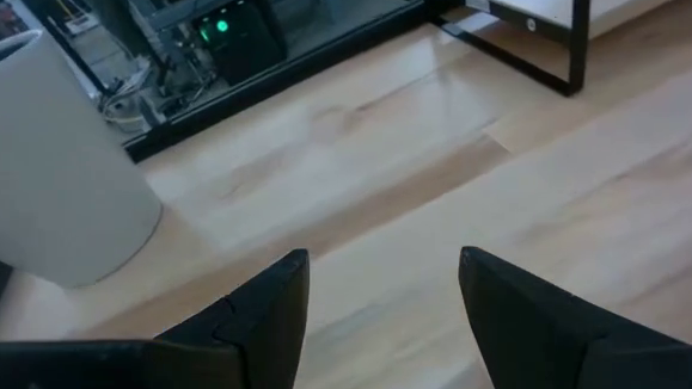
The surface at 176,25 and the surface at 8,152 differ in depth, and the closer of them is the surface at 8,152.
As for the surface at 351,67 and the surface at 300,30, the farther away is the surface at 300,30.
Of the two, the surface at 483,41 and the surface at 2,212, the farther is the surface at 483,41.
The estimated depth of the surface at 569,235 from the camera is 0.18 metres.
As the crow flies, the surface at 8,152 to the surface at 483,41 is 0.34 metres.
